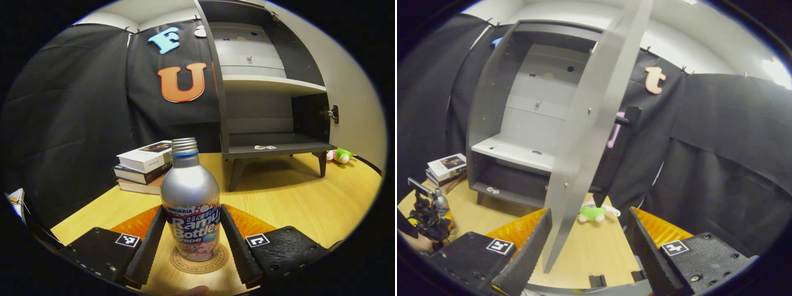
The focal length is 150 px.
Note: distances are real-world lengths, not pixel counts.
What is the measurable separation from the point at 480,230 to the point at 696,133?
146.8 cm

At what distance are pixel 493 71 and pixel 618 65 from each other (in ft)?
1.81

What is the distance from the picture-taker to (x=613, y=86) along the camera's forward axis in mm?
107

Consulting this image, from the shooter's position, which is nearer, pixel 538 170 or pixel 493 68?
pixel 493 68

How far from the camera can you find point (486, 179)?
548mm

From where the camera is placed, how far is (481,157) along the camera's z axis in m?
0.54

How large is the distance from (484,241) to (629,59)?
18.7cm

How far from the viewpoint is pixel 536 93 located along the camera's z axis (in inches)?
28.66

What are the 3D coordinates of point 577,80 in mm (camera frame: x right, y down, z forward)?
(-94, -447, 761)

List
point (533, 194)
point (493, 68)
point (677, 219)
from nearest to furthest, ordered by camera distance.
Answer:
point (493, 68) → point (533, 194) → point (677, 219)

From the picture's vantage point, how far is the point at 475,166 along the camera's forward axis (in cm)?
48.7

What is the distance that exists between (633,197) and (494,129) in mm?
1233

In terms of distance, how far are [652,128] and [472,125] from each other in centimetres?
115.8

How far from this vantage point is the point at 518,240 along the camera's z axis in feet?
0.24

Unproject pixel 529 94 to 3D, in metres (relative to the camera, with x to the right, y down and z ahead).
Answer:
(-0.359, -0.346, 0.721)

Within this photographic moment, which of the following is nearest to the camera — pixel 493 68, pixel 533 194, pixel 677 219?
pixel 493 68

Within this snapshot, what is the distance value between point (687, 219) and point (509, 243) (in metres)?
1.27

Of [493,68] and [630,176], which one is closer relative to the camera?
[493,68]

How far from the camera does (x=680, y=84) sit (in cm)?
105.3

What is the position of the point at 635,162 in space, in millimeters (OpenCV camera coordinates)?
(332, 134, 1142)

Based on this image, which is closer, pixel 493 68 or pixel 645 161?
pixel 493 68

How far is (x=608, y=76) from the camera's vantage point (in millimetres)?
112

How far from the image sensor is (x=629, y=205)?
1.25m
